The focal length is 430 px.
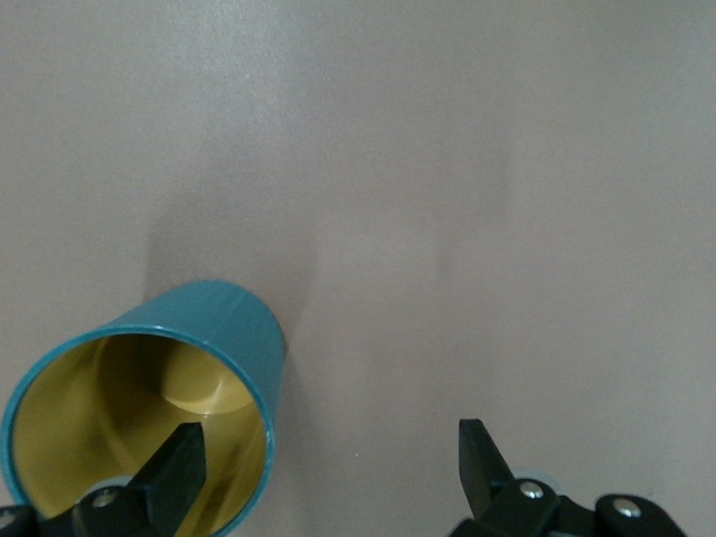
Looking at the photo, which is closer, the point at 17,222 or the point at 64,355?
the point at 64,355

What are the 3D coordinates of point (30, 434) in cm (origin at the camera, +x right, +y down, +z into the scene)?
(-10.4, 5.2, 13.6)

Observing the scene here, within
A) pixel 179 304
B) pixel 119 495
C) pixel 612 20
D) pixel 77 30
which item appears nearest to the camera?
pixel 119 495

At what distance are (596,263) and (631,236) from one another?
25mm

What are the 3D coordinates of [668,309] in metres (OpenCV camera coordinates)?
(0.183, 0.023, 0.254)

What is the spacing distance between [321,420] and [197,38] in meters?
0.204

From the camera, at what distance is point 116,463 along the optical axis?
6.73 inches

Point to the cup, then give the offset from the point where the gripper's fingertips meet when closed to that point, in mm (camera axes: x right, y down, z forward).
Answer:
[218,324], offset (-40, -40, -8)

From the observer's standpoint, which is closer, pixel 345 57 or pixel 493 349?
pixel 345 57

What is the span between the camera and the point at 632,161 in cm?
23.8

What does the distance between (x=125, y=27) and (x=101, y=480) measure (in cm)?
19.6

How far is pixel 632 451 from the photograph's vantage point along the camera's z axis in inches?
10.47

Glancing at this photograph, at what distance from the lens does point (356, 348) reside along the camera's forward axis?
235mm

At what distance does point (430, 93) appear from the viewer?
22.0cm

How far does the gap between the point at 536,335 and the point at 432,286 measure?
6.9cm

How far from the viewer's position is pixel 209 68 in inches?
8.12

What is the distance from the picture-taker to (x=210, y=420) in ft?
0.732

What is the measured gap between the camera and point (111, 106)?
204mm
